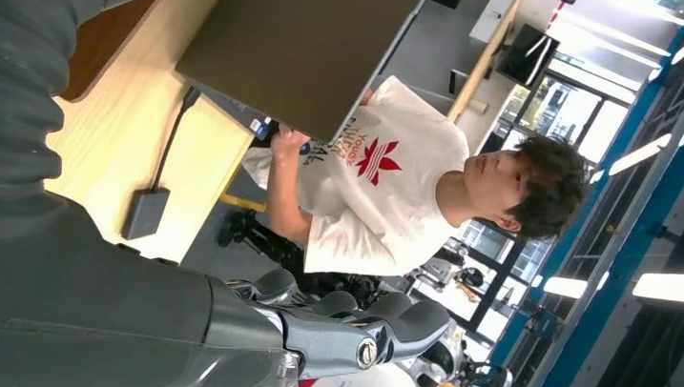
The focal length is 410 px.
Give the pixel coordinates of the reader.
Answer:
[147,213]

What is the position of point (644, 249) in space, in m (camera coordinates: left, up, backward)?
(-3.082, -0.569, -4.162)

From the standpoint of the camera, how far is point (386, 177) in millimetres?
986

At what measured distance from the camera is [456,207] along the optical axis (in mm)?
934

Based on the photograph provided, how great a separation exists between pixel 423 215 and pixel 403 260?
0.113 metres

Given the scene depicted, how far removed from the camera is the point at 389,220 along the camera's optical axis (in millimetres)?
947

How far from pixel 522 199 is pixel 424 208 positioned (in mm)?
214

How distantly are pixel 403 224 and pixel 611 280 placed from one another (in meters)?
4.189

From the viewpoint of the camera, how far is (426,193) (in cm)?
95.9

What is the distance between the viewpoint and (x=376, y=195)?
97.3cm

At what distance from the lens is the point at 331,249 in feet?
3.030

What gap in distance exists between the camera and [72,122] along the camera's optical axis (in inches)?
15.50

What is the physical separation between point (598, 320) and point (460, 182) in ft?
13.580

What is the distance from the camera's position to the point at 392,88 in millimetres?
1060

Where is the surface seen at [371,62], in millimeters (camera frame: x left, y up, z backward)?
(-24, 108, -339)
